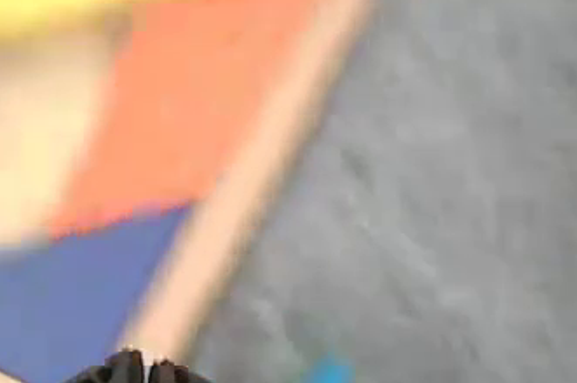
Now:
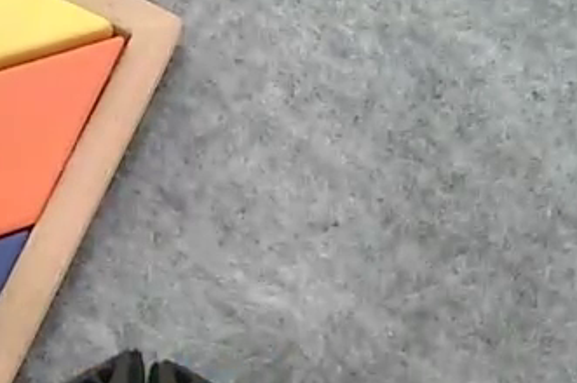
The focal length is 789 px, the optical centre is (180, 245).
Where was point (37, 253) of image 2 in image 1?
[212, 227]
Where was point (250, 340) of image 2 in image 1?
[423, 335]
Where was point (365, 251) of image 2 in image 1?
[565, 249]
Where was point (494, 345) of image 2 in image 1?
out of view
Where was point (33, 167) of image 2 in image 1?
[217, 131]
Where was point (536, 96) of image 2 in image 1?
out of view
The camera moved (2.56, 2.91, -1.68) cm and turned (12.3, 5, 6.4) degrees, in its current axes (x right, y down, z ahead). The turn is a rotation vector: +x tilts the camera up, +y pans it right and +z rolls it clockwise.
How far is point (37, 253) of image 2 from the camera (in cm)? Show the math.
Match in image 1: (212, 227)
Lens distortion: small
Corrected for the turn = (212, 227) rotated by (-12.3, -5, -6.4) degrees = (150, 398)
Shift in y = 398 − 253 = 145 px
Pixels from centre = 398 − 245 = 153 px
Depth = (focal length × move down − pixels from centre × move ahead) ÷ shift = (789 × 2.91 − 153 × (-1.68)) ÷ 145 = (2295.99 − (-257.04)) ÷ 145 = 2553.03 ÷ 145 = 17.6 cm
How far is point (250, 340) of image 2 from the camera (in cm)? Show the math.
Match in image 1: (423, 335)
Lens distortion: small
Corrected for the turn = (423, 335) rotated by (-12.3, -5, -6.4) degrees = (377, 484)
Shift in y = 484 − 340 = 144 px
Pixels from centre = 484 − 245 = 239 px
Depth = (focal length × move down − pixels from centre × move ahead) ÷ shift = (789 × 2.91 − 239 × (-1.68)) ÷ 144 = (2295.99 − (-401.52)) ÷ 144 = 2697.51 ÷ 144 = 18.7 cm
